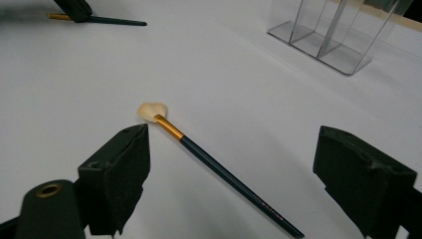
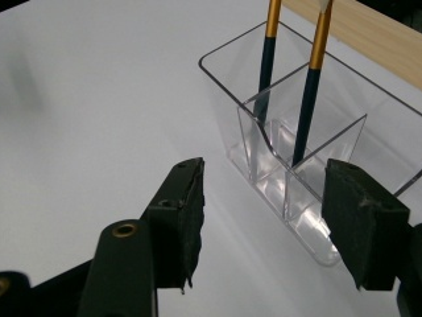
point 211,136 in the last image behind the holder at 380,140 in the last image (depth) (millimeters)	108
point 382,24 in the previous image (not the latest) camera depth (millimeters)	199
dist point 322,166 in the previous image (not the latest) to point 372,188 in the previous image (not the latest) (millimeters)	25
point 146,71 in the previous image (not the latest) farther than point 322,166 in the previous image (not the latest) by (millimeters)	156
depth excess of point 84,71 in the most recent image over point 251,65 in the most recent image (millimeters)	172
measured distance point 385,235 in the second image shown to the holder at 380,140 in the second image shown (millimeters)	118
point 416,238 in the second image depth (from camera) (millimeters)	62
